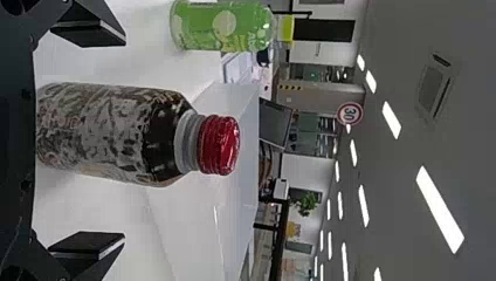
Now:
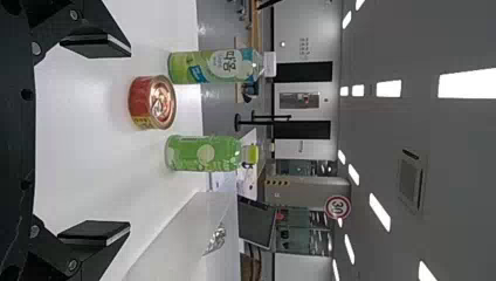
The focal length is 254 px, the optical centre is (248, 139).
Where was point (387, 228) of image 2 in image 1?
[396, 136]
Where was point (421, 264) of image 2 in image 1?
[422, 168]
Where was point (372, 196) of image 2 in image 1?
[386, 104]
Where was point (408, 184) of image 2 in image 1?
[430, 93]
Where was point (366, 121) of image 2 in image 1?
[398, 20]
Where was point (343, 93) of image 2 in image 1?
out of view
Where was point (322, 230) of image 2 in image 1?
[329, 135]
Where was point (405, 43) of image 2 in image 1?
out of view
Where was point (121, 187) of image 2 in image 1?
[114, 60]
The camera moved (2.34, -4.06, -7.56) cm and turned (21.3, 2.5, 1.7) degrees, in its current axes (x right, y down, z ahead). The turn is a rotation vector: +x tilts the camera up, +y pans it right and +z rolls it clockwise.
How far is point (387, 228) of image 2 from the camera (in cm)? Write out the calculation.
Same point in image 1: (396, 136)
Lens distortion: small
Without the rotation = (396, 136) rotated by (-21.3, -2.5, -1.7) degrees = (392, 229)
Shift in x = 392 − 387 = 5 px, too small to triangulate
Depth ≈ 442.6 cm
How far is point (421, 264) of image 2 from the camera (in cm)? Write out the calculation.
Same point in image 1: (422, 168)
Lens distortion: small
Without the rotation = (422, 168) rotated by (-21.3, -2.5, -1.7) degrees = (427, 264)
Shift in x = 427 − 421 = 6 px, too small to triangulate
Depth ≈ 321.4 cm
